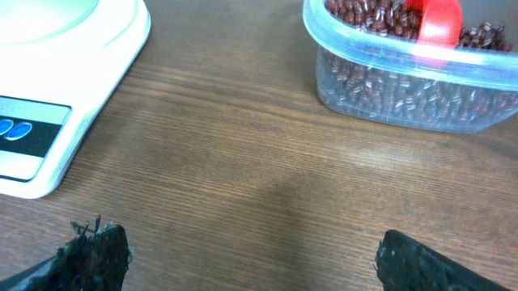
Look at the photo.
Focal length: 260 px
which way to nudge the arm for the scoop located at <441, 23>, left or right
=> Right for the scoop located at <441, 23>.
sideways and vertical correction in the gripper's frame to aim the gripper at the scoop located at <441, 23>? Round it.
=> You'd move 11 centimeters to the right and 7 centimeters up.
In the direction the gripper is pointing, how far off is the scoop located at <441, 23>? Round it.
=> Approximately 11 centimeters.
